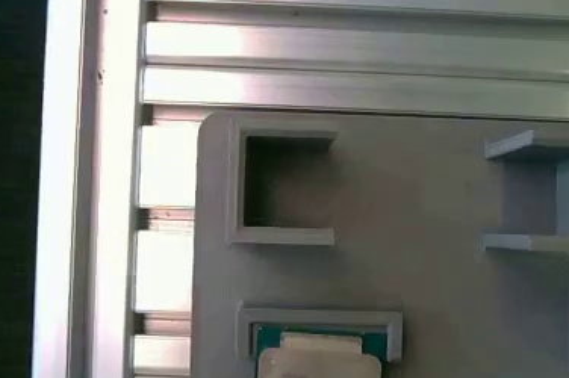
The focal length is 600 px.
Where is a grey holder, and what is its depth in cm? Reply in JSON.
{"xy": [568, 180], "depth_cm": 21.7}
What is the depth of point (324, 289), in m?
0.223
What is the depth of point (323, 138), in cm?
19.1
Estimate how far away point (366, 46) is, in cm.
23.1
